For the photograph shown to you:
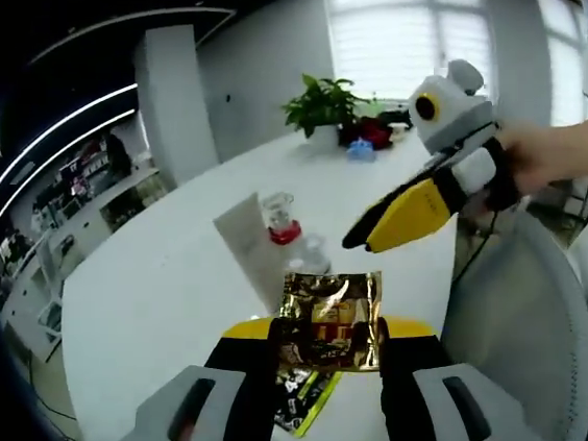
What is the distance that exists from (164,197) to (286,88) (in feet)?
6.84

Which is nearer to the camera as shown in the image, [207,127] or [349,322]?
[349,322]

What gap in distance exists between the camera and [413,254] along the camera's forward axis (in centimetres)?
35.0

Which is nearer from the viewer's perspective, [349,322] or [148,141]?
[349,322]

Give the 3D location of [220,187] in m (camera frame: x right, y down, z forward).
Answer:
(-0.306, -0.137, 0.873)

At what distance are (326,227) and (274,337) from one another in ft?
1.29

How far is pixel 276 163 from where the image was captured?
991 millimetres

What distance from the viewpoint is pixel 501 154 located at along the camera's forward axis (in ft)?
0.33

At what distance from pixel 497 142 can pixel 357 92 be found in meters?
2.33

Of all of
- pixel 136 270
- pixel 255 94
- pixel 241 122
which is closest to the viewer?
pixel 136 270

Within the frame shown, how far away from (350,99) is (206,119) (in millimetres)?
2355

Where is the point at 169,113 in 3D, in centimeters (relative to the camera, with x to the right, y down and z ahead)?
(-152.9, -126.4, 210.5)

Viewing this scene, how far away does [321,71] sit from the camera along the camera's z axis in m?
2.02

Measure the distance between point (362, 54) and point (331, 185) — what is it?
77.58 inches

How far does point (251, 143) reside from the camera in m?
3.06

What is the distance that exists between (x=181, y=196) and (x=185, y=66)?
89.58 inches

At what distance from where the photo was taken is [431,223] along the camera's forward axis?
9.1 cm

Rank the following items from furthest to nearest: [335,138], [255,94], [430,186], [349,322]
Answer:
[255,94], [335,138], [349,322], [430,186]

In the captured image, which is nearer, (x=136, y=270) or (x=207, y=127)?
(x=136, y=270)

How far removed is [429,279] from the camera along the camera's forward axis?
0.970 feet

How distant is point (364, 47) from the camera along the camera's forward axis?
5.395 feet

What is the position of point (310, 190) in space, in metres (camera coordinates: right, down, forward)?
(0.048, -0.091, 0.659)

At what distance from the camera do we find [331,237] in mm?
448
